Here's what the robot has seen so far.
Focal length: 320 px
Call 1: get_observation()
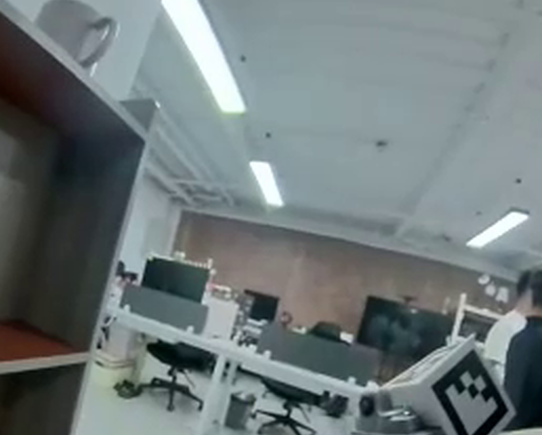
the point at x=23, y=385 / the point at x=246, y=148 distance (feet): 12
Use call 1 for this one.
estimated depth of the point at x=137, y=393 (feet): 8
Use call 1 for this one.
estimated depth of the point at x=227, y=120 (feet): 11
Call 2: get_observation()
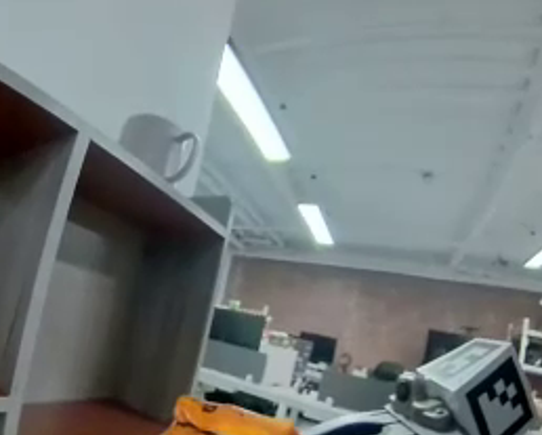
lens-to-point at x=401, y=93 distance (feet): 8
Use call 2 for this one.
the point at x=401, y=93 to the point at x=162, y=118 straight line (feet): 8
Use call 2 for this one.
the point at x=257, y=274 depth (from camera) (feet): 16
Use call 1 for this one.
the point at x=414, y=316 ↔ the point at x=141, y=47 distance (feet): 16
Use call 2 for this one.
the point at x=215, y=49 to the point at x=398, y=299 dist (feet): 15
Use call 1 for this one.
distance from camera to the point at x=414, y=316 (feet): 15
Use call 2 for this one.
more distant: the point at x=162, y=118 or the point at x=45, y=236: point at x=162, y=118
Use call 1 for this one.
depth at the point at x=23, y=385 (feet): 1
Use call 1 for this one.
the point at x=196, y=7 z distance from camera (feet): 5
